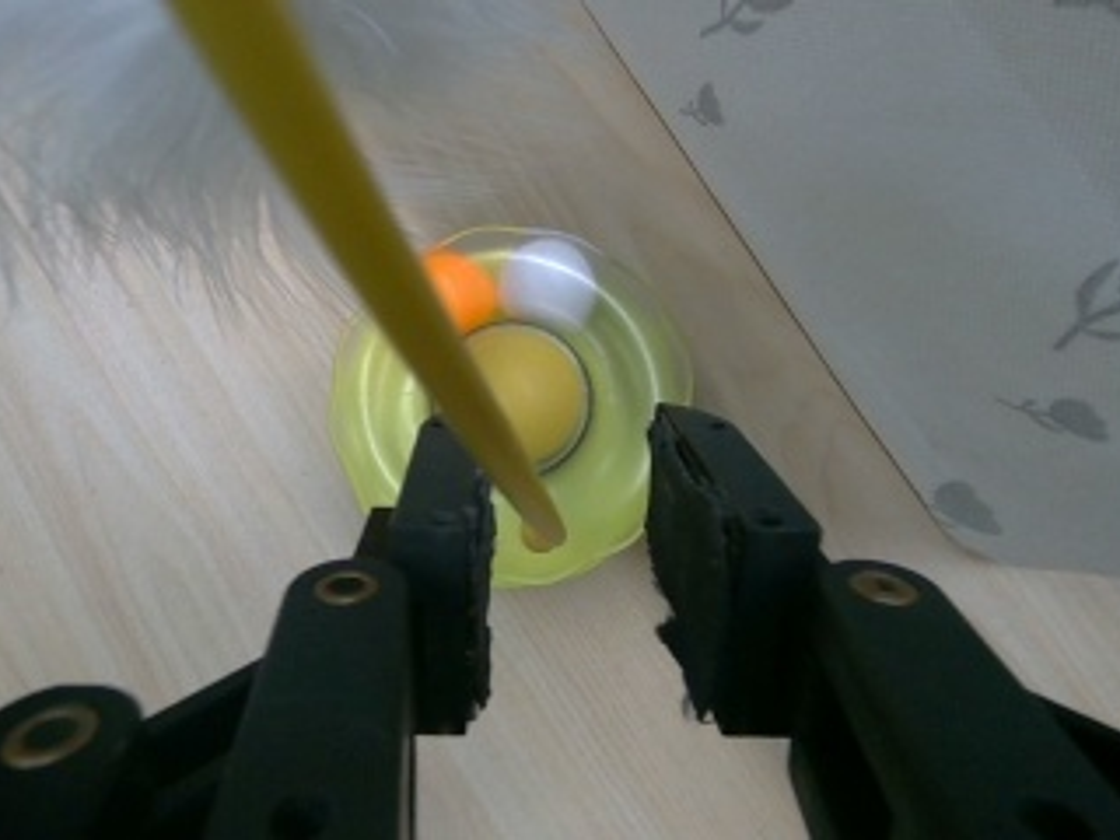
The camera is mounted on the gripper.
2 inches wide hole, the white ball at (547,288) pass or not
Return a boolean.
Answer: True
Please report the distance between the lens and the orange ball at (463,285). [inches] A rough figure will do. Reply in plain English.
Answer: 7 inches, roughly.
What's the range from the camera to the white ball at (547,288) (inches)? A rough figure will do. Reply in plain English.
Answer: Close to 7 inches.
